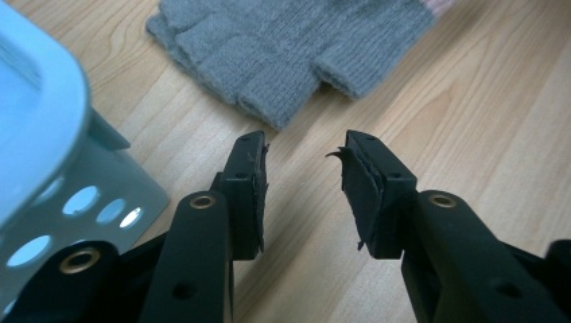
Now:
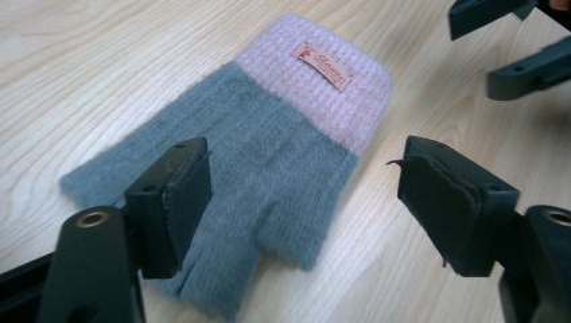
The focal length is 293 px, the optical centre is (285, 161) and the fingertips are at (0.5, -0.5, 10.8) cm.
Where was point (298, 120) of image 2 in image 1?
out of view
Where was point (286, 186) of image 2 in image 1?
[350, 29]
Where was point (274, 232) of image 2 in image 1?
[330, 58]
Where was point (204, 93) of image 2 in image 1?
out of view
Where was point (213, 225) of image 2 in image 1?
[275, 51]
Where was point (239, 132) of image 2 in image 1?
out of view
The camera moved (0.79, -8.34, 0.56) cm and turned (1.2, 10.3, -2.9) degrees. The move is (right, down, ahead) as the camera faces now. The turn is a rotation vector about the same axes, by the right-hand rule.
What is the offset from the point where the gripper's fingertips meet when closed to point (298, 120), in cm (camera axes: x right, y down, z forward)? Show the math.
Same point in image 1: out of view, so can't triangulate
Depth ≈ 16.1 cm
Right of the camera = (x − centre x) × depth ÷ focal length = (298 − 285) × 16.1 ÷ 293 = 0.7 cm
Down from the camera = (y − centre y) × depth ÷ focal length = (120 − 161) × 16.1 ÷ 293 = -2.3 cm
Offset = (right, down, depth) − fingertips = (0.7, -2.3, 16.1) − (0.5, -0.5, 10.8) = (0.2, -1.8, 5.3) cm
Between the fingers? no
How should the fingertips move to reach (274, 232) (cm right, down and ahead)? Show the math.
Same point in image 1: (330, 58)
Lens distortion: small
Corrected for the turn = (330, 58) rotated by (-1.2, -10.3, 2.9) degrees = (282, 67)
Parallax in y = 67 − 232 = -165 px
Pixels from centre = 67 − 161 = -94 px
Depth = (focal length × move down − pixels from centre × move ahead) ÷ parallax = (293 × (-8.34) − (-94) × 0.56) ÷ (-165) = (-2443.62 − (-52.64)) ÷ (-165) = -2390.98 ÷ (-165) = 14.5 cm
Right of the camera = (x − centre x) × depth ÷ focal length = (274 − 285) × 14.5 ÷ 293 = -0.5 cm
Down from the camera = (y − centre y) × depth ÷ focal length = (232 − 161) × 14.5 ÷ 293 = 3.5 cm
Offset = (right, down, depth) − fingertips = (-0.5, 3.5, 14.5) − (0.5, -0.5, 10.8) = (-1.0, 4.0, 3.7) cm
Between the fingers? no
